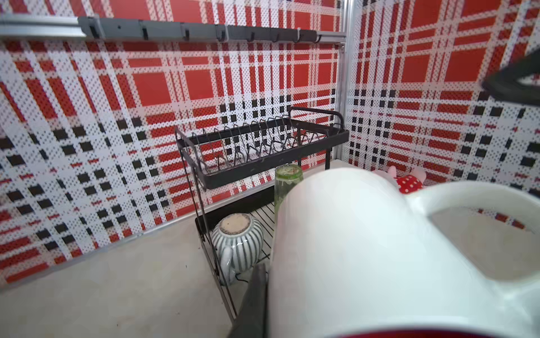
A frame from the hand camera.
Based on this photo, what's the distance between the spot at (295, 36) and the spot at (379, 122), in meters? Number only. 0.417
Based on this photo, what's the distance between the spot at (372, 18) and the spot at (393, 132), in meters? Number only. 0.370
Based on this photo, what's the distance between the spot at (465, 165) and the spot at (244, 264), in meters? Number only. 0.654
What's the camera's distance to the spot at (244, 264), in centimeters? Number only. 34.1
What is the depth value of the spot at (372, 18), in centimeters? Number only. 64.3
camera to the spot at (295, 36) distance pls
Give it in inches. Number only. 23.1
